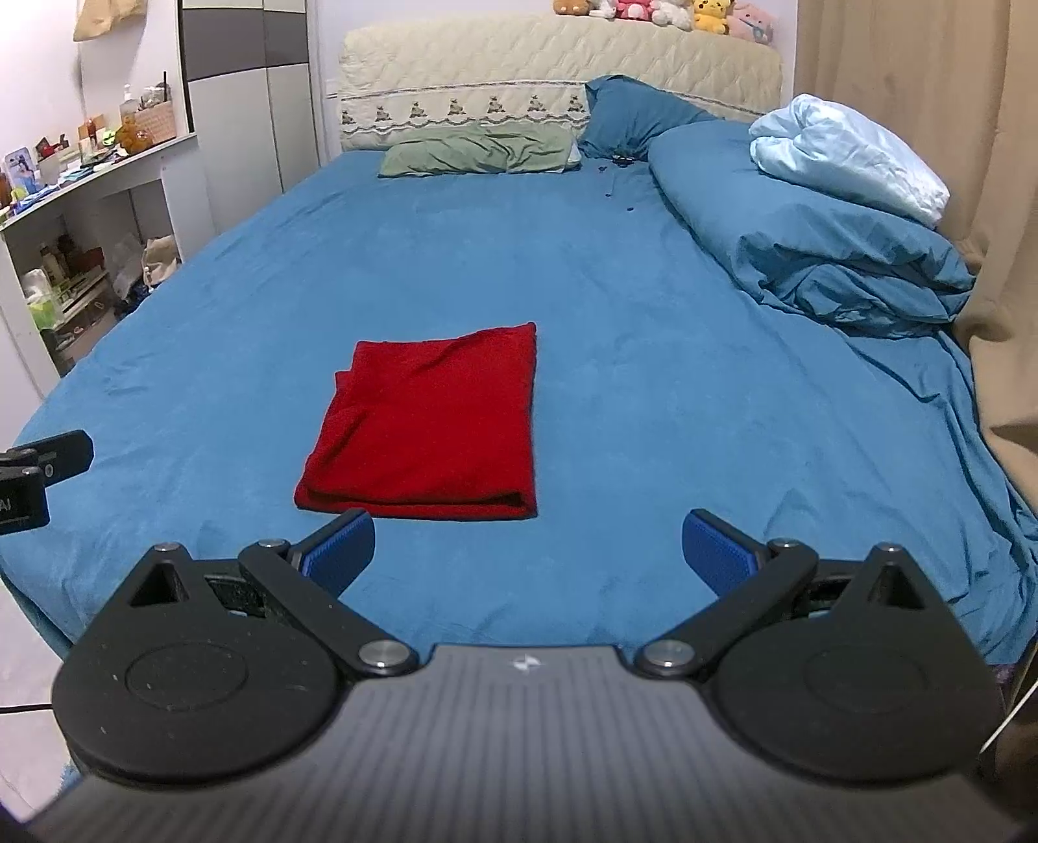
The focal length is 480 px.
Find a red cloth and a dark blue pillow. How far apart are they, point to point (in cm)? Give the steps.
Red cloth: at (427, 425), depth ≈ 51.4 cm
Dark blue pillow: at (632, 112), depth ≈ 146.8 cm
Offset in the image plane ≈ 118.8 cm
Depth offset = 146.8 − 51.4 = 95.4 cm
Straight-line distance = √(offset in the image plane² + depth offset²) = √(118.8² + 95.4²) = 152.4 cm
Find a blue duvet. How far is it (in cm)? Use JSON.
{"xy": [675, 393], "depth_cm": 57.1}
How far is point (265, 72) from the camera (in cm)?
128.5
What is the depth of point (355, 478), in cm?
45.0
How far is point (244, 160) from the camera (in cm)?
131.8
